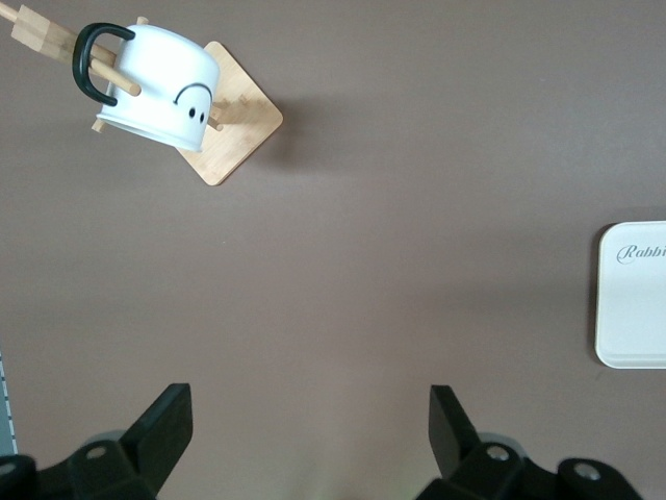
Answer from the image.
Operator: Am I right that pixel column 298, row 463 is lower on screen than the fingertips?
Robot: yes
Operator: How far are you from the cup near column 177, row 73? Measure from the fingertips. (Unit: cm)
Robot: 31.0
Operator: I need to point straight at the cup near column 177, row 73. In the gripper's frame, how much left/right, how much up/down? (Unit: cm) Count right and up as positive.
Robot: [-12.7, 20.1]
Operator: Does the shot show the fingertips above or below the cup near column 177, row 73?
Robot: below
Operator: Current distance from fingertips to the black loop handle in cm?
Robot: 33.2
